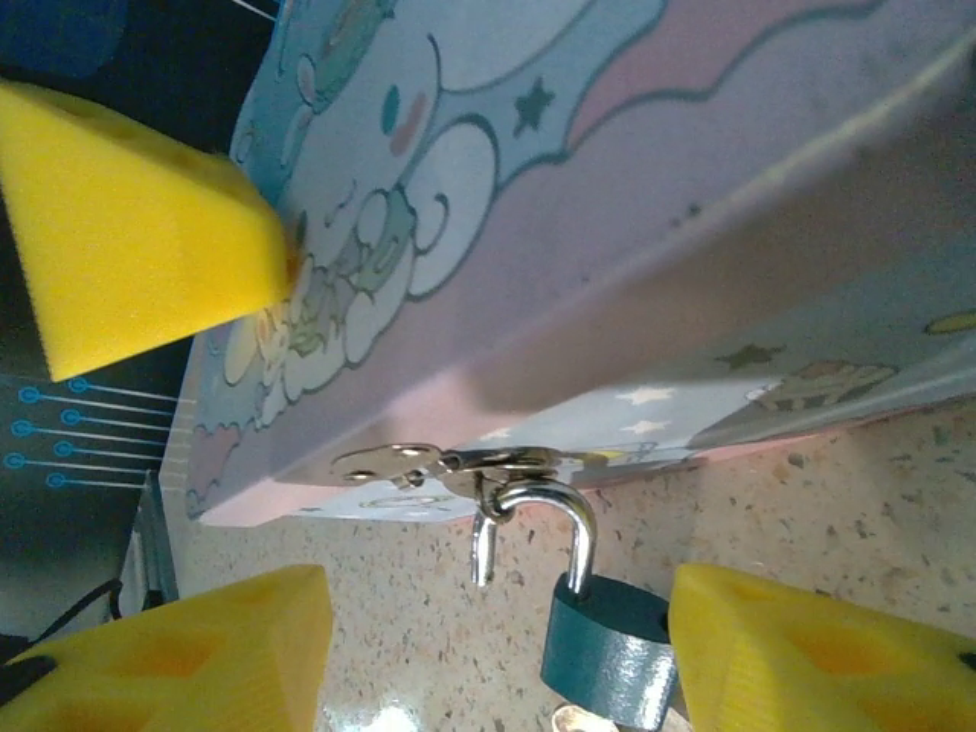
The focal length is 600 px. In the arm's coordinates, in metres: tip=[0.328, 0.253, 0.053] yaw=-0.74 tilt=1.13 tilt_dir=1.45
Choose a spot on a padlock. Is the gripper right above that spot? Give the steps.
Padlock: at (610, 656)
Spot straight below the gripper: (592, 594)
Gap right in the picture ≈ 0.002 m
Gap up in the picture ≈ -0.009 m
Picture right, in the arm's axes = (cos(yaw), sin(yaw)) = (cos(-0.74), sin(-0.74)) = (0.738, -0.674)
Picture up, in the arm's axes = (-sin(yaw), cos(yaw)) = (0.674, 0.738)
Move = gap right × picture right + gap up × picture up = 0.002 × (0.738, -0.674) + (-0.009) × (0.674, 0.738) = (-0.005, -0.008) m
Target = tip + move = (0.328, 0.253) + (-0.005, -0.008) = (0.323, 0.245) m
Length of the move = √((-0.005)² + (-0.008)²) = 0.009 m
Lined up (within 0.02 m)? 0.009 < 0.02, so yes
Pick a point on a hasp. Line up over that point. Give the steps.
Hasp: at (443, 458)
Spot straight below the gripper: (592, 594)
Gap right in the picture ≈ 0.005 m (measured parallel to the ground, though from here the point appears left of the landing spot)
Gap up in the picture ≈ 0.020 m
Picture right, in the arm's axes = (cos(yaw), sin(yaw)) = (cos(-0.74), sin(-0.74)) = (0.738, -0.674)
Picture up, in the arm's axes = (-sin(yaw), cos(yaw)) = (0.674, 0.738)
Move = gap right × picture right + gap up × picture up = 0.005 × (0.738, -0.674) + 0.020 × (0.674, 0.738) = (0.017, 0.011) m
Target = tip + move = (0.328, 0.253) + (0.017, 0.011) = (0.345, 0.264) m
Length of the move = √(0.017² + 0.011²) = 0.02025 m
Already lined up (within 0.02 m)? 0.02025 ≥ 0.02, so no
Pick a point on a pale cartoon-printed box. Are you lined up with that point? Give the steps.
Pale cartoon-printed box: at (641, 168)
Spot straight below the gripper: (592, 594)
Gap right in the picture ≈ 0.057 m
Gap up in the picture ≈ 0.029 m
Picture right, in the arm's axes = (cos(yaw), sin(yaw)) = (cos(-0.74), sin(-0.74)) = (0.738, -0.674)
Picture up, in the arm's axes = (-sin(yaw), cos(yaw)) = (0.674, 0.738)
Move = gap right × picture right + gap up × picture up = 0.057 × (0.738, -0.674) + 0.029 × (0.674, 0.738) = (0.062, -0.017) m
Target = tip + move = (0.328, 0.253) + (0.062, -0.017) = (0.390, 0.236) m
Length of the move = √(0.062² + (-0.017)²) = 0.064 m
Lined up (within 0.02 m)? 0.064 ≥ 0.02, so no
